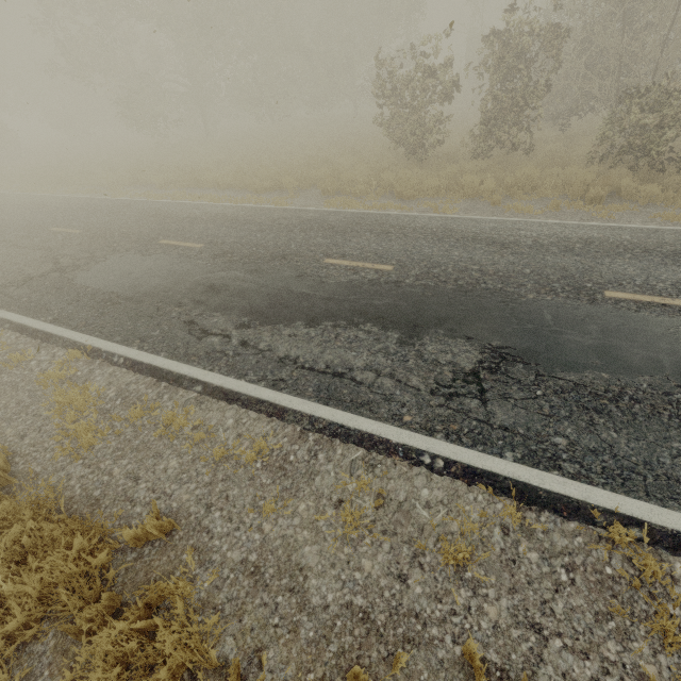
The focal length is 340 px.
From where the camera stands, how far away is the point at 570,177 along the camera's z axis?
1046cm

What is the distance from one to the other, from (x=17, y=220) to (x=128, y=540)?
1457 cm

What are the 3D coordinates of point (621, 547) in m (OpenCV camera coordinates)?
(2.36, 1.73, 2.85)

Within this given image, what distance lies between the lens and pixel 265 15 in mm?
22203

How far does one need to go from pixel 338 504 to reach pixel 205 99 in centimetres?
3237

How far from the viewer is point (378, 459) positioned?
3.70 metres

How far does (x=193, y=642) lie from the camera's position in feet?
8.29

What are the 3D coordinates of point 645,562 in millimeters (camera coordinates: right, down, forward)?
(2404, 1750, 2686)

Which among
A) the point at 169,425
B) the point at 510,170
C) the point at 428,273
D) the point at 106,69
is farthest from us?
the point at 106,69

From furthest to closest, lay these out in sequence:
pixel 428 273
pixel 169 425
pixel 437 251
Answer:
1. pixel 437 251
2. pixel 428 273
3. pixel 169 425

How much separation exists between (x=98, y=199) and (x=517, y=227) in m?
15.9

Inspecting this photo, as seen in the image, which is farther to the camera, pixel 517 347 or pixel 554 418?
pixel 517 347

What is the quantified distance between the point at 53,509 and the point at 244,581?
79.7 inches

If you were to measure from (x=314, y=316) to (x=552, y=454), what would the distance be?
374cm

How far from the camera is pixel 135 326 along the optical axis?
6.02 metres

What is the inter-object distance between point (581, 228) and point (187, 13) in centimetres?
3124

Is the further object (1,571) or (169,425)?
(169,425)

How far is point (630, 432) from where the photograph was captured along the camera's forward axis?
350 cm

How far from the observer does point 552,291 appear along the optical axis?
5570mm

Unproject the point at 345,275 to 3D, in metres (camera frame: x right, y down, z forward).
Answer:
(0.09, -1.28, 6.67)

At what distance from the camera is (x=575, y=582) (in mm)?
2725

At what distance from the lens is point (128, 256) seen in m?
8.47

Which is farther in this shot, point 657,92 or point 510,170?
point 510,170
